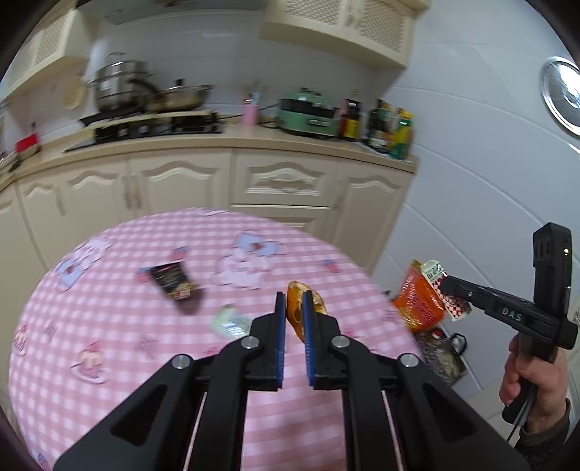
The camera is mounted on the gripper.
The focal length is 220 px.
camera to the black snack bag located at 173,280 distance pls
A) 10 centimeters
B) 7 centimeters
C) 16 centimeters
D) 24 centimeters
D
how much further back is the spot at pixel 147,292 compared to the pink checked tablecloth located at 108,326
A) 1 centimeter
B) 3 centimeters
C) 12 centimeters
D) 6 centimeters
D
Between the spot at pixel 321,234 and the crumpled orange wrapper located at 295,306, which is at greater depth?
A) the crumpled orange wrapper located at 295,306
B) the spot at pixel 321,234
B
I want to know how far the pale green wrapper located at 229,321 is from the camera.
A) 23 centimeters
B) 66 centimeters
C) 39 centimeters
A
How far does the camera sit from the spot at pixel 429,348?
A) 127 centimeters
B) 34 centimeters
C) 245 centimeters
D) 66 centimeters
D
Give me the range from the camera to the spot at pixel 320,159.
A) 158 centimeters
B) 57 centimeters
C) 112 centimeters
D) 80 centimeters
D
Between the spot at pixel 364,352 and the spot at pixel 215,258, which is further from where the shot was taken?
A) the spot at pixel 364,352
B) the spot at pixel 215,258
B
